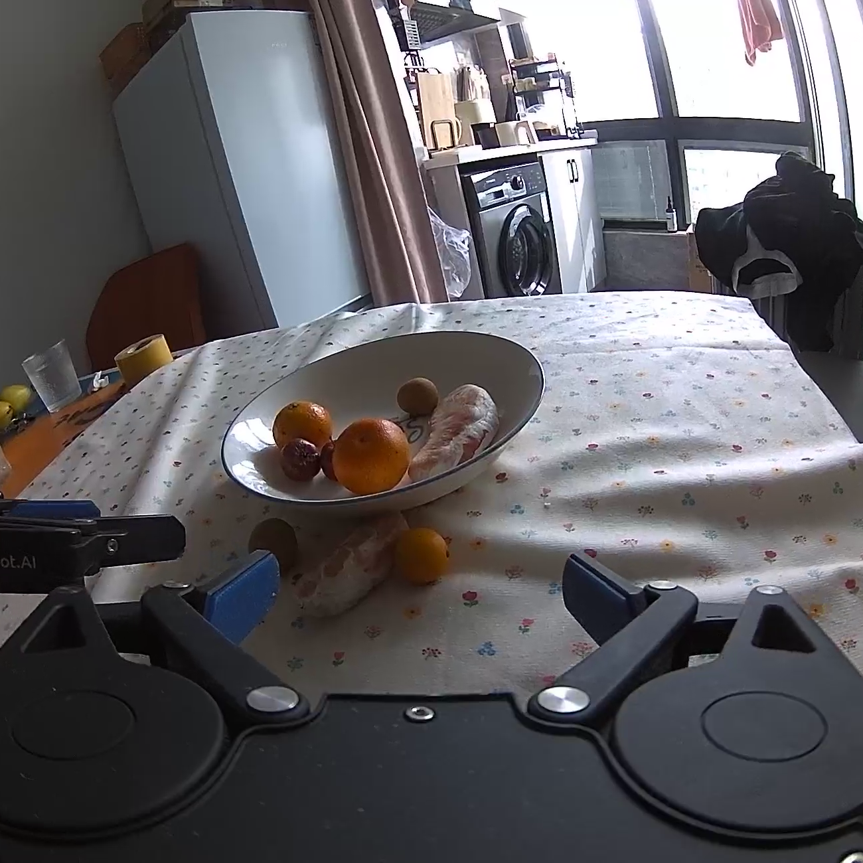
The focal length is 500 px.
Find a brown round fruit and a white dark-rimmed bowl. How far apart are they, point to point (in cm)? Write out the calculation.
Brown round fruit: pixel (271, 538), depth ≈ 24.8 cm
White dark-rimmed bowl: pixel (405, 366), depth ≈ 38.6 cm
Gap in the image plane ≈ 12.7 cm
Depth gap = 38.6 - 24.8 = 13.8 cm
Distance = sqrt(gap in the image plane^2 + depth gap^2) = sqrt(12.7^2 + 13.8^2) = 18.8 cm
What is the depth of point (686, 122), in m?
1.95
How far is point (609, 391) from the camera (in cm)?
33.3
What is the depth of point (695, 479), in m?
0.23
